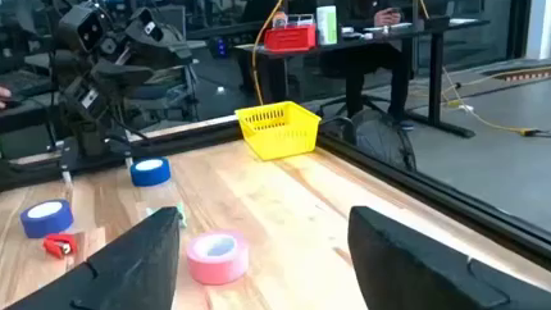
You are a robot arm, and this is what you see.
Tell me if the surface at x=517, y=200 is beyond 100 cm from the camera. yep
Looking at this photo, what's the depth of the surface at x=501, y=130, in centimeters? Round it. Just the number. 320
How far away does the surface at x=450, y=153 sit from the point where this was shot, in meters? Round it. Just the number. 2.87
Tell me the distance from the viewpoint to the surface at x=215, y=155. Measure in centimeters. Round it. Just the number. 72
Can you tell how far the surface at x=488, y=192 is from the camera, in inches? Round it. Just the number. 92
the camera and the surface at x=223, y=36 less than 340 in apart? yep
